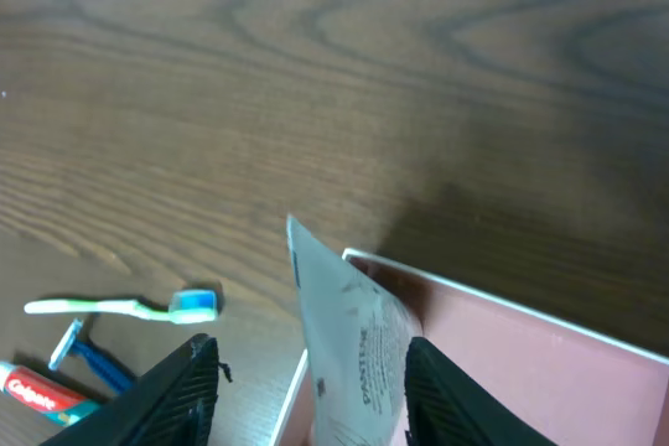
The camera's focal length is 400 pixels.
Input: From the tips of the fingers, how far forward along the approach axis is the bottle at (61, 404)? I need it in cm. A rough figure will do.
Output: about 15 cm
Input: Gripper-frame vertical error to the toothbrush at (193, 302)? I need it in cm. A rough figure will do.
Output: down: 12 cm
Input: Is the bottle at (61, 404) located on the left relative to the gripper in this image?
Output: yep
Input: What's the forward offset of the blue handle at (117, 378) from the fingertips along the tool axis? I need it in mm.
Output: about 165 mm
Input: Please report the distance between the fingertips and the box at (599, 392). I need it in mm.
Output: about 236 mm
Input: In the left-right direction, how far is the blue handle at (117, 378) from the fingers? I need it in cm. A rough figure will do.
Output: left: 15 cm
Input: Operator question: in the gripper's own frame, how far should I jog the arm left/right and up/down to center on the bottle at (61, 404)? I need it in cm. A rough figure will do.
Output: left: 20 cm, down: 19 cm
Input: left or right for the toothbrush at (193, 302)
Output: left
